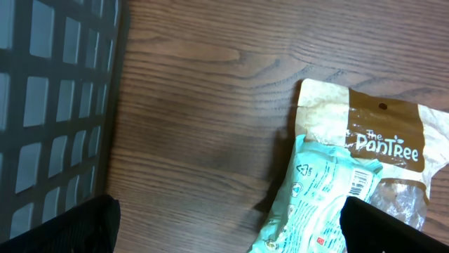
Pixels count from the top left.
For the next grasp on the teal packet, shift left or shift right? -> right
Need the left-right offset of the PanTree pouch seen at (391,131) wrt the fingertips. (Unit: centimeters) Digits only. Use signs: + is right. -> +14.5
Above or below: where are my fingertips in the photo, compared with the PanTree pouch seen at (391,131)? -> below
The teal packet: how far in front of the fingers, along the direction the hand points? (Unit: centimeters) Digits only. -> 7.4
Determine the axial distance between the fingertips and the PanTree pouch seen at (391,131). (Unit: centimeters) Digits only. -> 10.4
